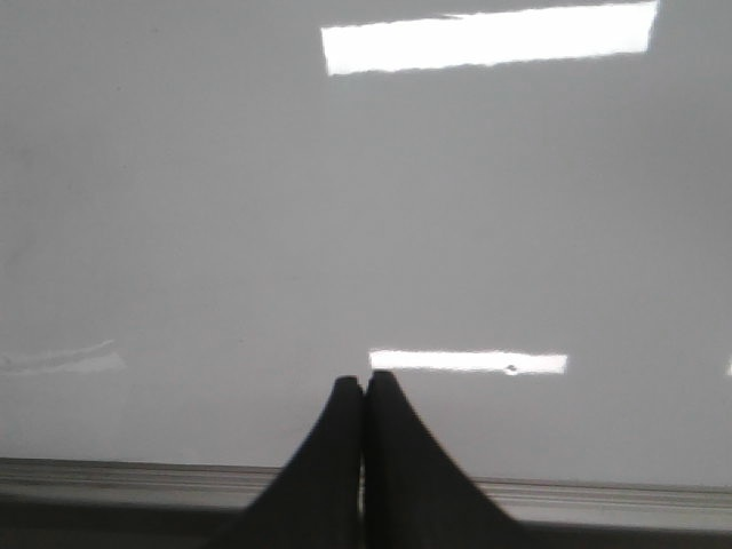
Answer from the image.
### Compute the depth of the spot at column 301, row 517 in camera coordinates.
0.067 meters.

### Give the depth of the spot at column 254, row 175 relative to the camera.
0.289 meters.

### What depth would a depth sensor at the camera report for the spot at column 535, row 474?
0.252 meters.

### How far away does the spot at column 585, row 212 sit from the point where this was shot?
0.267 meters.

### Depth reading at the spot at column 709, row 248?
0.260 meters.

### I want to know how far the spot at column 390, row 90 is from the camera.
0.285 meters.

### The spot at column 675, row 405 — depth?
0.251 meters.

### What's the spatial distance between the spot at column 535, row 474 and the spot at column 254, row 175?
0.196 meters.

